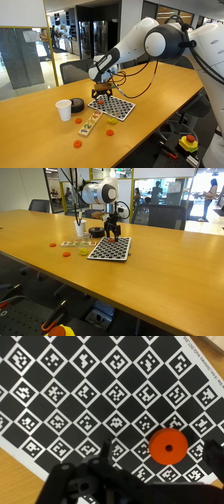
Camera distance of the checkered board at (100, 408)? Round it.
6 inches or so.
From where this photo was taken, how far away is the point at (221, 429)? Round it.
The point at (221, 429) sits about 6 inches away.
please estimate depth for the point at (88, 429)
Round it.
7 inches or so.
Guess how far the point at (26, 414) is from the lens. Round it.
7 inches, roughly.
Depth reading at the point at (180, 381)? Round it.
It's roughly 6 inches from the lens.
